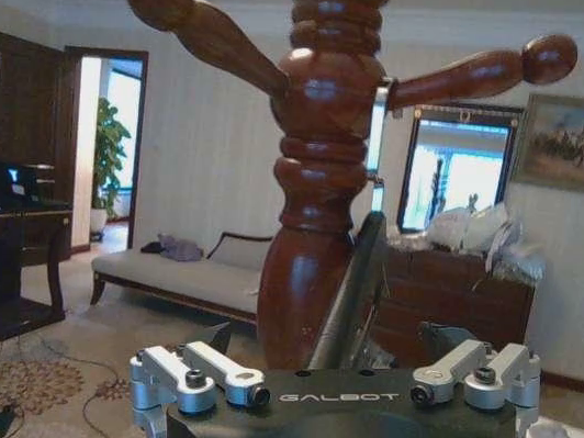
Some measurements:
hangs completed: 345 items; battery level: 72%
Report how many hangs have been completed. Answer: 345 items have been hung so far.
Estimate the camera's range to point (205, 138). Answer in m. Reply in plain English. Answer: Its depth is about 3.78 m.
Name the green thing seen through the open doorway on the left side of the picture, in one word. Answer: Plant
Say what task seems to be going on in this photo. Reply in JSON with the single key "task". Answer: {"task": "a robot gripper is positioned in front of a wooden coat stand, perhaps to hang something on it or take something off it"}
the depth at the point at pixel (350, 294), in m? Reply in plain English. Answer: Approximately 0.25 m.
How far is point (321, 258) from me, looking through this camera, in m? Reply in plain English. Answer: Point (321, 258) sits about 0.32 m away.
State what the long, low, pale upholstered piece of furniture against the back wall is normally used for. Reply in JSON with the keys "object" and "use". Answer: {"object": "chaise longue", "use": "sitting or reclining on"}
what depth is point (76, 79) at
Answer in m. Reply in plain English. Answer: I'd estimate 4.17 m.
